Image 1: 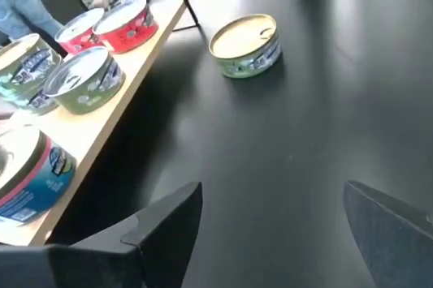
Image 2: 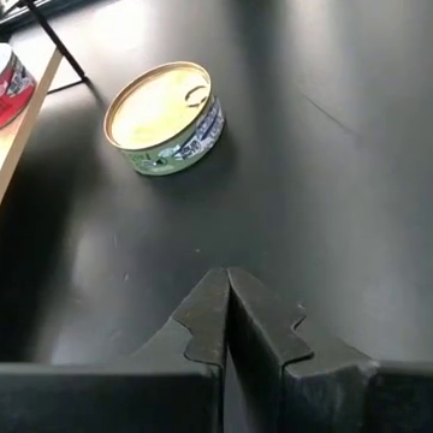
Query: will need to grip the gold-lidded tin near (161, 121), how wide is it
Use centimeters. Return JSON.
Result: {"estimate_cm": 7.3}
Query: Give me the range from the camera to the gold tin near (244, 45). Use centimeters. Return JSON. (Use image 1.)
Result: {"estimate_cm": 30.5}
